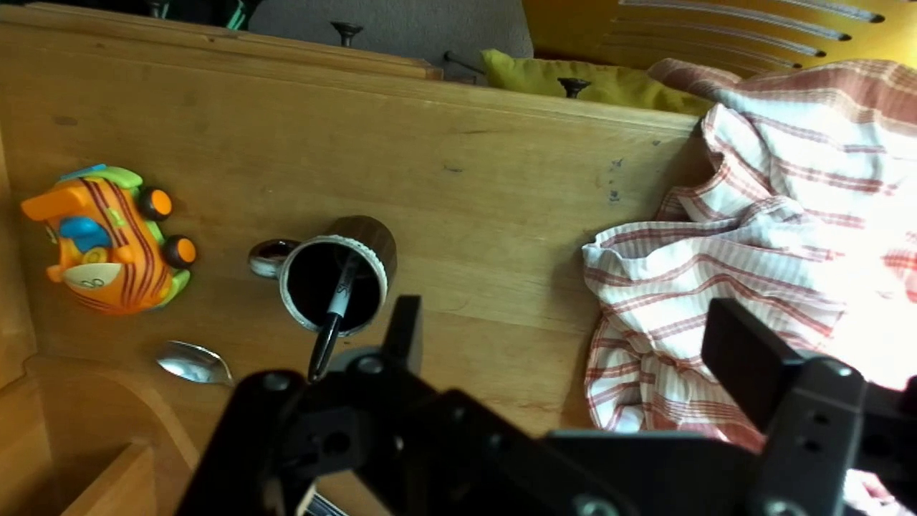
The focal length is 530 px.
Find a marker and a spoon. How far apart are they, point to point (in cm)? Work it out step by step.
Marker: at (334, 316), depth ≈ 37.1 cm
Spoon: at (194, 362), depth ≈ 47.8 cm
Gap across the image ≈ 16.2 cm
Depth gap = 47.8 - 37.1 = 10.7 cm
Straight-line distance = √(gap across the image² + depth gap²) = √(16.2² + 10.7²) = 19.4 cm
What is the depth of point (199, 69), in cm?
40.5
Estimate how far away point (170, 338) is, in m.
0.488
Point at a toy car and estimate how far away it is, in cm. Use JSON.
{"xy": [117, 244], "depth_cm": 40.2}
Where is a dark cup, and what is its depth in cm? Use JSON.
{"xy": [377, 244], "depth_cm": 38.2}
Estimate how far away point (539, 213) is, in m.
0.424
